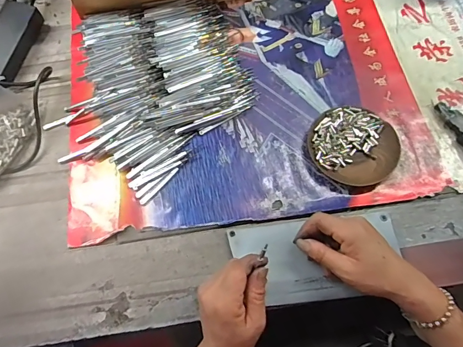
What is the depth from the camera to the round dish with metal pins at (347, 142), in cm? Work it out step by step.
Opposite edges: (304, 145), (400, 145)
Real size parallel to the image plane: about 13.2 cm
Size in pixels = 400 - 304 = 96 px
Focal length: about 370 px
Distance from the camera = focal length * real size / size in pixels = 370 * 13.2 / 96 = 50.9 cm
